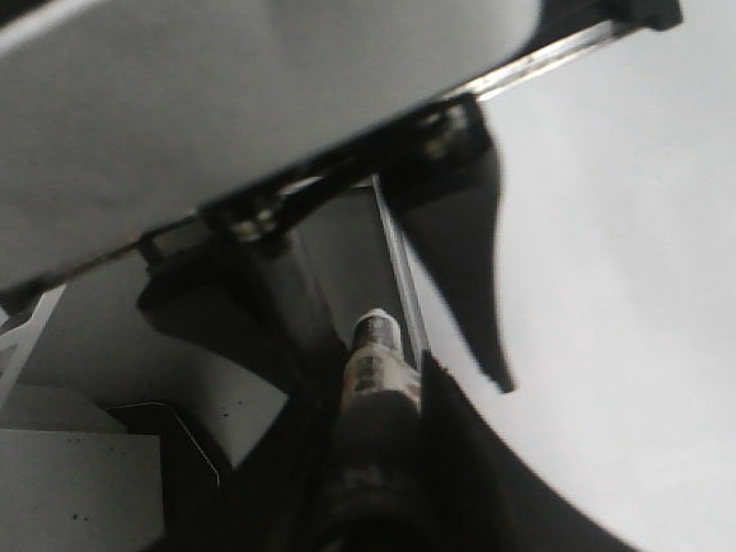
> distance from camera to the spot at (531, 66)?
Approximately 0.132 m.
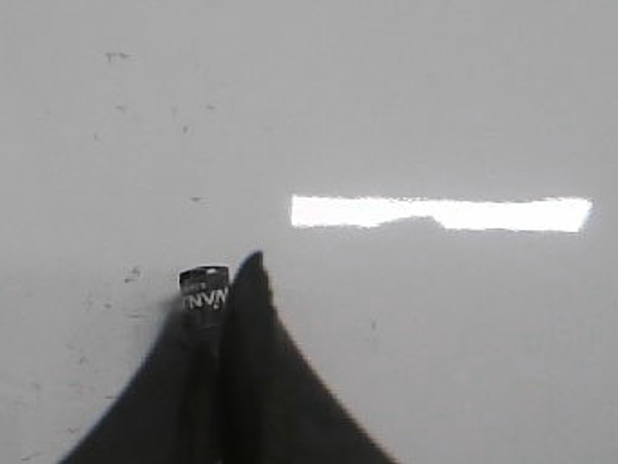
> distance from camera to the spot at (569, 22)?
Approximately 0.391 m.
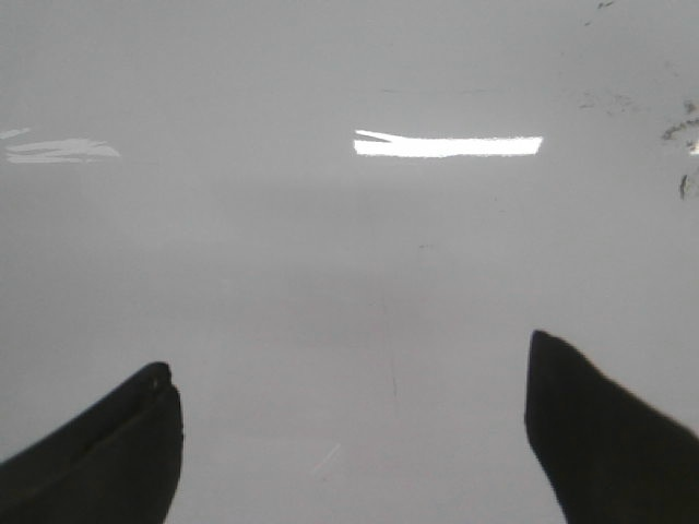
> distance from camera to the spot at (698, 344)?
Approximately 0.339 m.
